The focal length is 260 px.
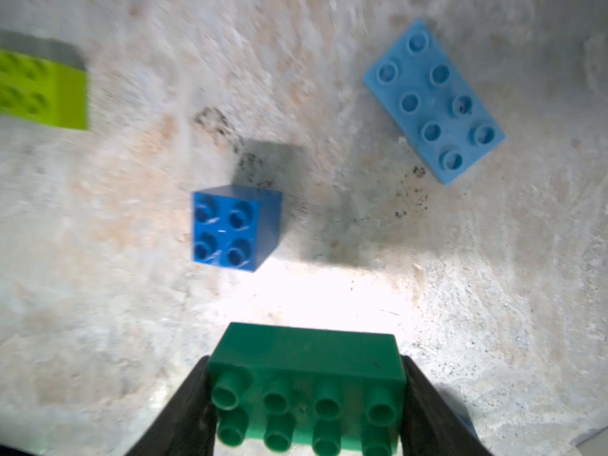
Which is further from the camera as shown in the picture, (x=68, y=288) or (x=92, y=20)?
(x=68, y=288)

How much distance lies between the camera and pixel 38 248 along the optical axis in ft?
0.62

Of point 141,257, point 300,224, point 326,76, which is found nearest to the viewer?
point 326,76

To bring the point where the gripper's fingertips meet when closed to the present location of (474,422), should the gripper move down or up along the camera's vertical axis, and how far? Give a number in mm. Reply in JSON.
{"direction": "down", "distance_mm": 63}

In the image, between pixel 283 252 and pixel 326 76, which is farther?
pixel 283 252

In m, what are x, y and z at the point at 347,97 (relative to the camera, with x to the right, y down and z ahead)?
(0.022, -0.062, 0.130)

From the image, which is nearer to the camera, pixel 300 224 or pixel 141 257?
pixel 300 224

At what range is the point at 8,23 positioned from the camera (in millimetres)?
153

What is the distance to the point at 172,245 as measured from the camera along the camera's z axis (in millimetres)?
168

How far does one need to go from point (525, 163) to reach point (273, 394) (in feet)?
0.48

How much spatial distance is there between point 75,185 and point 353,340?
0.20 meters

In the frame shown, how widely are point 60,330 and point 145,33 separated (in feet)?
0.69

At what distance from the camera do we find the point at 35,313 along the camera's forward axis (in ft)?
0.67

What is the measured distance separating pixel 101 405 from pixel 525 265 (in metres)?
0.32

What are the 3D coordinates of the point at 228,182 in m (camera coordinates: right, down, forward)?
(-0.044, -0.025, 0.151)

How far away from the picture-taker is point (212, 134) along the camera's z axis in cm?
14.7

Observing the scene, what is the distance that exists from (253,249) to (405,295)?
0.301 ft

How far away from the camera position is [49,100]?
0.455 feet

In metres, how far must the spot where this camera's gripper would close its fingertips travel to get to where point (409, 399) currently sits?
0.04

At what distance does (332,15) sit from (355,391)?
0.15 metres

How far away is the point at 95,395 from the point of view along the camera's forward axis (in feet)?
0.70

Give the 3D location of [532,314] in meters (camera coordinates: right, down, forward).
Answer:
(0.125, 0.044, 0.138)

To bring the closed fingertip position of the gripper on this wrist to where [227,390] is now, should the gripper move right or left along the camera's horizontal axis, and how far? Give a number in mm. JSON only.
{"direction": "left", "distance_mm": 27}

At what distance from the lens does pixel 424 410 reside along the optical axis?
69 millimetres

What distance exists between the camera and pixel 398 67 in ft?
0.37

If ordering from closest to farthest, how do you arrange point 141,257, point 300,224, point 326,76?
point 326,76, point 300,224, point 141,257

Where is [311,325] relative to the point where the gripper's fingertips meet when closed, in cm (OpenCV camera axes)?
(0.2, 0.8, 6.7)
